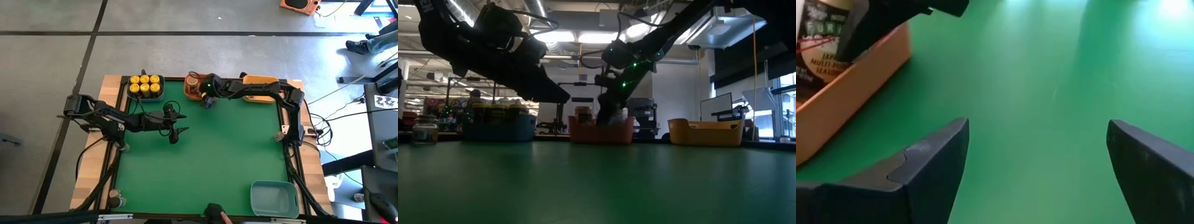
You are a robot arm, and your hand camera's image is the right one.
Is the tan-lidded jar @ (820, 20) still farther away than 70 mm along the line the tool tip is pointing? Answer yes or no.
Yes
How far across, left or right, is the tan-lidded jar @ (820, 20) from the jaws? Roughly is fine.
That's 6 in left.
